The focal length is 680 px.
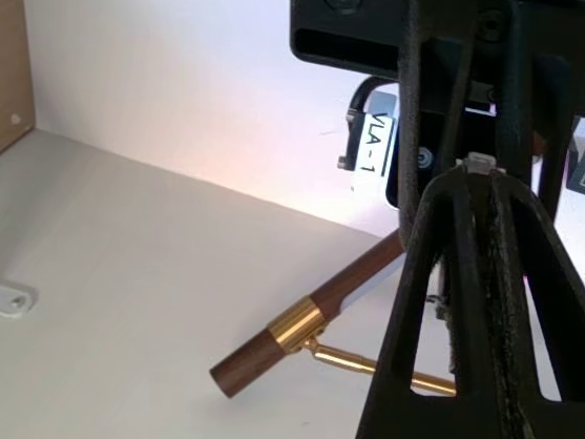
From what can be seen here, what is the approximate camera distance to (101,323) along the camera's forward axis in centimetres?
68.3

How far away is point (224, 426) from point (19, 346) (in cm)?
19.5

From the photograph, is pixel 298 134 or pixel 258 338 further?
pixel 298 134

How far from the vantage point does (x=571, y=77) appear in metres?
0.162

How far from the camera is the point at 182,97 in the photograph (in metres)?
0.778

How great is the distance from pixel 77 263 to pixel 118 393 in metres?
0.158

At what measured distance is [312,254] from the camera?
77.7cm

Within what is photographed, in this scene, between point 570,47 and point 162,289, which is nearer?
point 570,47

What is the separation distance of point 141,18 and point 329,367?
0.403m

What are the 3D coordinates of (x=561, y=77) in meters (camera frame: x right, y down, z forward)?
(0.067, -0.036, 0.163)

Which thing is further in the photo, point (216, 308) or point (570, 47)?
point (216, 308)

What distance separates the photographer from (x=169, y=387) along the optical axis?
2.110ft

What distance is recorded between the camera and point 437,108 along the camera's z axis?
0.545 feet

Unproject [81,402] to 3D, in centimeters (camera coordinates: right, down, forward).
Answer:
(-17.6, 15.7, 62.4)

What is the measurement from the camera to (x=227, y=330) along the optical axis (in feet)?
2.270

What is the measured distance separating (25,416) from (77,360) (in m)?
0.062

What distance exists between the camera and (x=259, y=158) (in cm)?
79.2
